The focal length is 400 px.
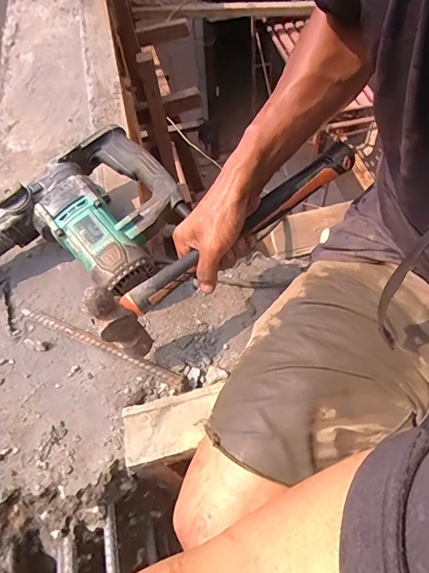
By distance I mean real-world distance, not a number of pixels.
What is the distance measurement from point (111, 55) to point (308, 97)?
679 millimetres

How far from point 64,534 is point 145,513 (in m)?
0.158

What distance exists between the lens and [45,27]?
1.031m

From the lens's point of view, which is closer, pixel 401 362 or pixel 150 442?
pixel 401 362

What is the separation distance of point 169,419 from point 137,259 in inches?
8.01

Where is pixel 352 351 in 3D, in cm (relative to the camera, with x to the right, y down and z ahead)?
(13.2, 6.2, 38.6)

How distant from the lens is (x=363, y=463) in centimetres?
12.3

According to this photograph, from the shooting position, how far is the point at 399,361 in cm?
39.3

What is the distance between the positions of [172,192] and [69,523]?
16.95 inches

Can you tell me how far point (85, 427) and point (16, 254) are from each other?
0.312 meters

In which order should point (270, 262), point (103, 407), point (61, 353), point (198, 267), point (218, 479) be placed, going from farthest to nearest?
1. point (270, 262)
2. point (61, 353)
3. point (103, 407)
4. point (198, 267)
5. point (218, 479)

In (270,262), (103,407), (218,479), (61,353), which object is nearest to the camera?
(218,479)

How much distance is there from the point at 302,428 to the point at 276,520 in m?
0.266

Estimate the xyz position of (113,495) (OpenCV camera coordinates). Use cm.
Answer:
(-11.8, 24.6, 47.7)

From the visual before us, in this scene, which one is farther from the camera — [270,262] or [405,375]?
[270,262]

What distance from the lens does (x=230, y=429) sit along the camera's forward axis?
40.0 centimetres

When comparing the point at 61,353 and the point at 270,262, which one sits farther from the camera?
the point at 270,262

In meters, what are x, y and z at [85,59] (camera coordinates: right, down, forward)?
(-0.294, -0.519, 0.925)

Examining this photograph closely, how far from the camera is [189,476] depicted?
15.76 inches

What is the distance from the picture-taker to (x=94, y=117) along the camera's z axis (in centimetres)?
80.2

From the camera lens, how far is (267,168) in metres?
0.446

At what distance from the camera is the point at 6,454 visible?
19.11 inches

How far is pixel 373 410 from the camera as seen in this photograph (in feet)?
1.270
